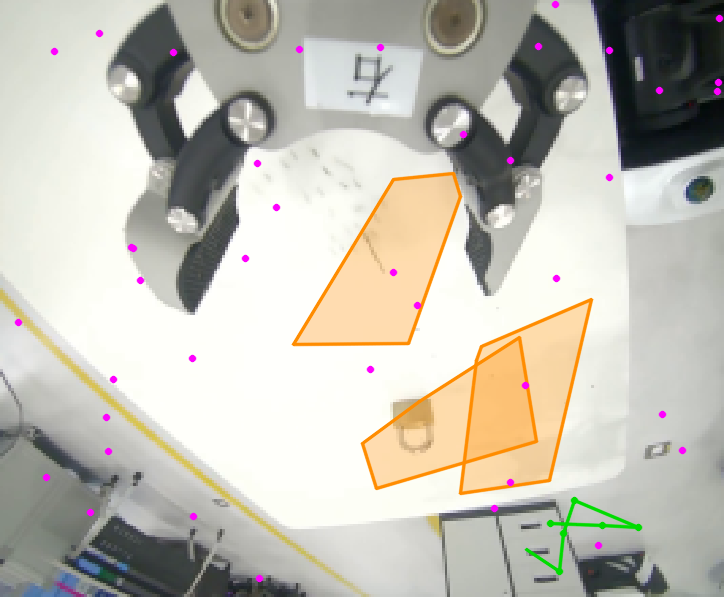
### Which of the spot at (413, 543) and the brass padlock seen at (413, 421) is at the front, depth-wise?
the brass padlock seen at (413, 421)

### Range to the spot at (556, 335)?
around 26.8 cm

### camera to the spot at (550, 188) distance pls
around 20.5 cm

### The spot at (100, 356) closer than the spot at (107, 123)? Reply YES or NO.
NO

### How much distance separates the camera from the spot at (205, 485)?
around 196.7 cm

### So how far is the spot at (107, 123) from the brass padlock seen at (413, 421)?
around 38.7 cm

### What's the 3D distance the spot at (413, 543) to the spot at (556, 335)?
around 282.1 cm

